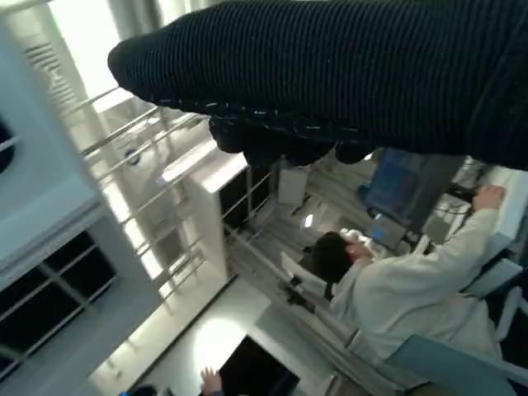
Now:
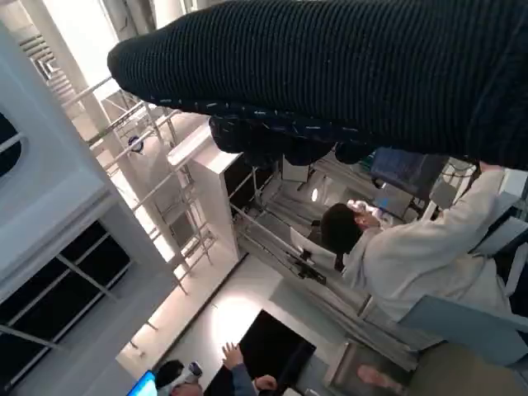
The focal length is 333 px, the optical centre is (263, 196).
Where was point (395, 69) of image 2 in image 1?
on the gripper
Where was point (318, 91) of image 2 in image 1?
on the gripper
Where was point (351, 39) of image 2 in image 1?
on the gripper
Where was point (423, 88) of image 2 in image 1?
on the gripper
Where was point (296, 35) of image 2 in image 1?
moved
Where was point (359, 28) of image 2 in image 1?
on the gripper
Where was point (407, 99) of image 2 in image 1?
on the gripper
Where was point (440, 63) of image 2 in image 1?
on the gripper
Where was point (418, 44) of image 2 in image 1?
on the gripper
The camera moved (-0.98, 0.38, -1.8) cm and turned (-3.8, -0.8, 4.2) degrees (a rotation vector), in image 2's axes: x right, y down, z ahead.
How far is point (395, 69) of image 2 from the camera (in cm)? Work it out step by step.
Match in image 1: it moves with the camera, so can't triangulate
Depth by eye ≈ 5.9 cm
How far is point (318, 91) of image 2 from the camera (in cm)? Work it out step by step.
Match in image 1: it moves with the camera, so can't triangulate
Depth by eye ≈ 6.6 cm
